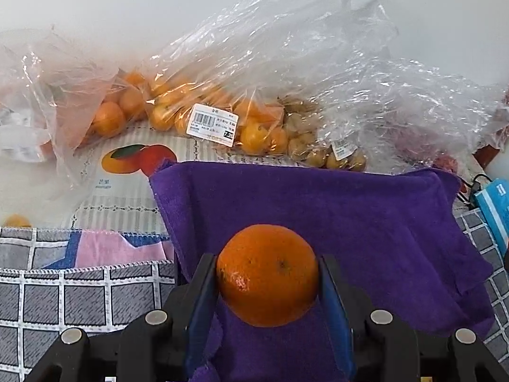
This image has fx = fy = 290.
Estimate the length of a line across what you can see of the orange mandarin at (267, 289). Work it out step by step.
Actual size: about 4.0 cm
Edges: (267, 224), (267, 327)
Size in pixels = 327 - 224 = 103 px
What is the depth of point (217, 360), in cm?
18.2
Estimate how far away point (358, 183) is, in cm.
31.8
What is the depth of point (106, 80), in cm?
24.4
